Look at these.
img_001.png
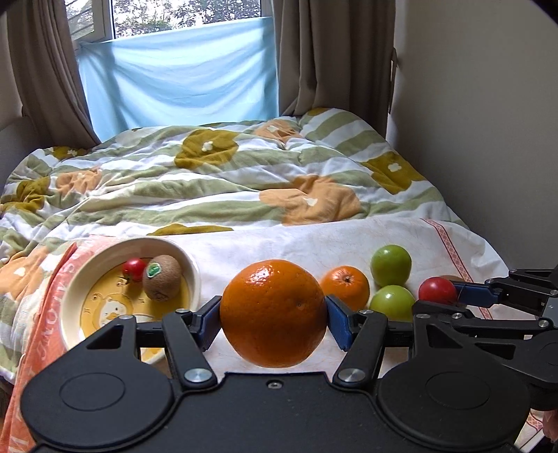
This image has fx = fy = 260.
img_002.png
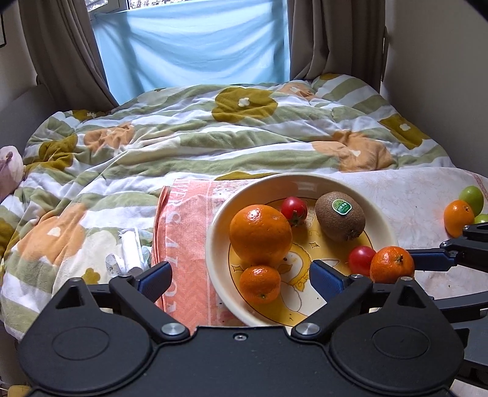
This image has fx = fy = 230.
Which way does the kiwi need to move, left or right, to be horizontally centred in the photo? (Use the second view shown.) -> left
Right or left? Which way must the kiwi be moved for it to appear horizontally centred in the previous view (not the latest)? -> right
